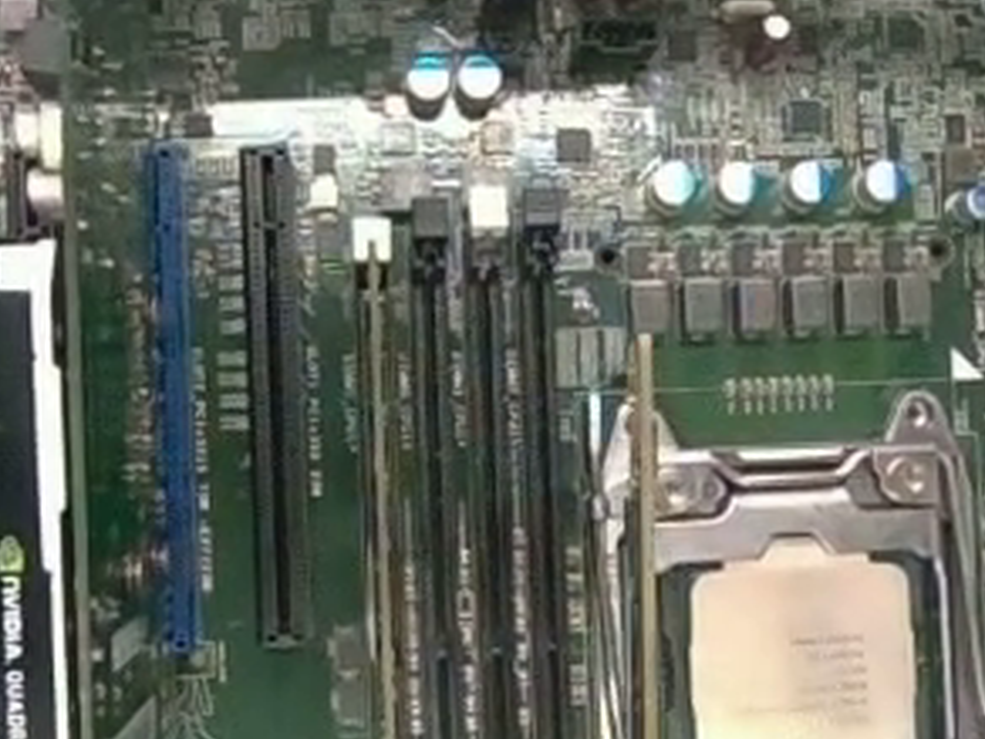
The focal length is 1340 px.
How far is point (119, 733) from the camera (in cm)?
18.8
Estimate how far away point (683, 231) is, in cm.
25.7
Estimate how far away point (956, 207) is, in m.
0.262
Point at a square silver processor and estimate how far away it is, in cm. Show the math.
Location: (818, 565)
Endpoints: (609, 669), (983, 652)
Apparent size = √((983 − 609)² + (669 − 652)²) = 374 px
Physical size ≈ 7.3 cm
Depth = focal length × physical size / apparent size = 1340 × 7.3 / 374 = 26.2 cm
